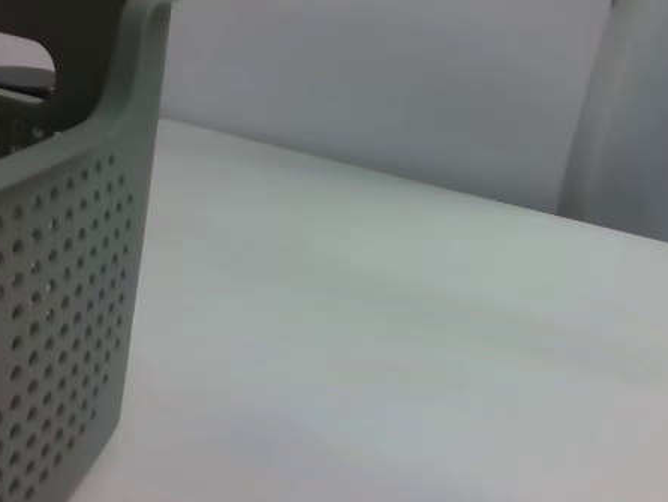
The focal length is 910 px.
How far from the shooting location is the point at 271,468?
0.398 meters

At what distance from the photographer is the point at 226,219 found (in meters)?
0.682

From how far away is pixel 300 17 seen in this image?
0.858 m

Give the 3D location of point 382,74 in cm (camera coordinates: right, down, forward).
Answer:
(4.5, -16.5, 85.7)

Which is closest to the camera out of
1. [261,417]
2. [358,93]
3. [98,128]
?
[98,128]

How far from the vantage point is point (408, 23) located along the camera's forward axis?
2.743 feet

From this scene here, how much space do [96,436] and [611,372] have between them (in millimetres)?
316

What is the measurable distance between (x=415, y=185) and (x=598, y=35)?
0.663 feet

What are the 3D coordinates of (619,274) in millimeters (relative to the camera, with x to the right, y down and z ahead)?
(216, 18, 700)

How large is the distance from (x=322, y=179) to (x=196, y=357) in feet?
1.186

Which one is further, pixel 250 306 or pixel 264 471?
pixel 250 306

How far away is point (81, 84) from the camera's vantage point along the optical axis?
1.270 feet

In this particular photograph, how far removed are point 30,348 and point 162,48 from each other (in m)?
0.121

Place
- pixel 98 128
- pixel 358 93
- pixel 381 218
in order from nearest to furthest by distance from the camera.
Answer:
pixel 98 128, pixel 381 218, pixel 358 93

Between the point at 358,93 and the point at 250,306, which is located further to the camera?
the point at 358,93

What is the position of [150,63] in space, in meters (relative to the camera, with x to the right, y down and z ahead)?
(-0.063, -0.065, 0.316)

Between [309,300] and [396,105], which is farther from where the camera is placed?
[396,105]

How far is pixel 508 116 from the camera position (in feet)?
2.768

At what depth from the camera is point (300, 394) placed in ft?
1.515

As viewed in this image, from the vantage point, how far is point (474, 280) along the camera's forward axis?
25.39 inches

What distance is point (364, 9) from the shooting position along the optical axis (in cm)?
84.1

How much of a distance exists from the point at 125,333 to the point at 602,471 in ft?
0.779

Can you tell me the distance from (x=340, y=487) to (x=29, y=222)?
0.195 m
